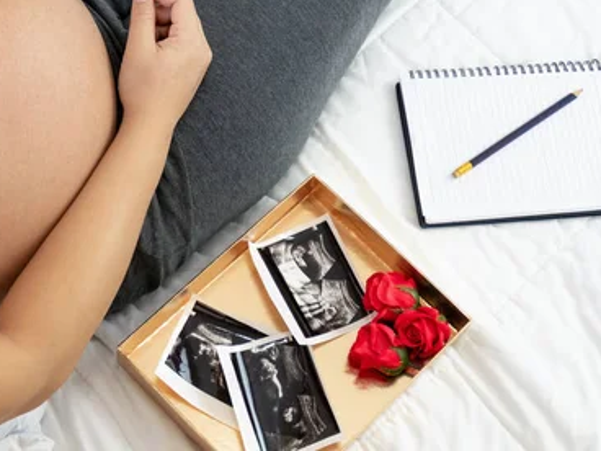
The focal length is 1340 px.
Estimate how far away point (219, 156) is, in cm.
99.5
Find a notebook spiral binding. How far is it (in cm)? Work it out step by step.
Pixel: (510, 69)
Edges: (409, 75), (600, 64)
Apparent size = sqrt((600 - 409)**2 + (75 - 64)**2) = 191 px
Physical size ~ 16.2 cm
Depth = focal length * physical size / apparent size = 1340 * 16.2 / 191 = 113.7 cm
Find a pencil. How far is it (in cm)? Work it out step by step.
Pixel: (516, 133)
Edges: (453, 175), (580, 90)
Apparent size = sqrt((580 - 453)**2 + (175 - 90)**2) = 153 px
Physical size ~ 12.6 cm
Depth = focal length * physical size / apparent size = 1340 * 12.6 / 153 = 110.4 cm
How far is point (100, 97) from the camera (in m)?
0.970
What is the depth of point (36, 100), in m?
0.931
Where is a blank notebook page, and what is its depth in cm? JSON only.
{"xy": [531, 160], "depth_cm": 109.8}
